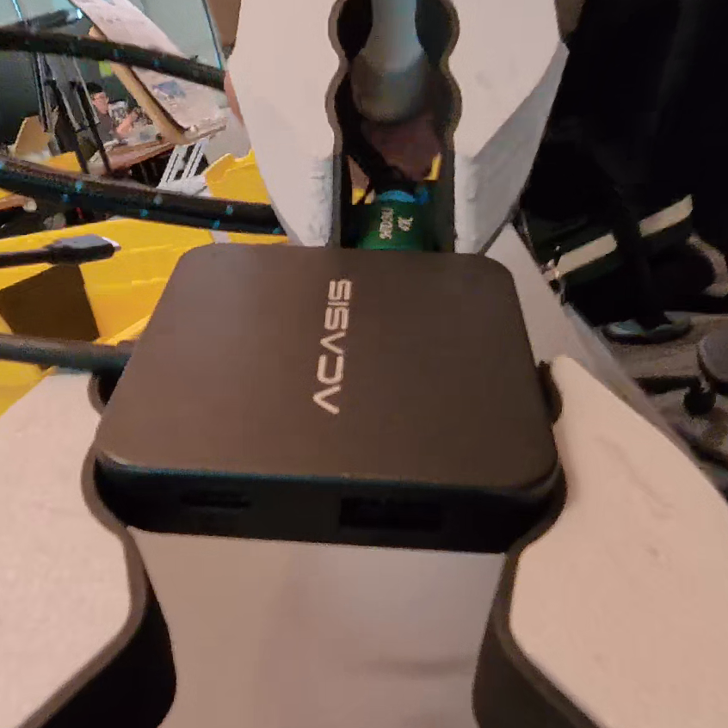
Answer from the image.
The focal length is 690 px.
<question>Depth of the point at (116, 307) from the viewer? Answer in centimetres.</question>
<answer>60.3 centimetres</answer>
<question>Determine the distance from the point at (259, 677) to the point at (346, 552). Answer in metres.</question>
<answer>0.066 metres</answer>
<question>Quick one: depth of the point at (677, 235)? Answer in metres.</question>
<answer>1.178 metres</answer>
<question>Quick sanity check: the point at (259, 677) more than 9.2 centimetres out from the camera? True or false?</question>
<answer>True</answer>
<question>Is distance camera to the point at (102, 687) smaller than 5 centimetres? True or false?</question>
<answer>False</answer>
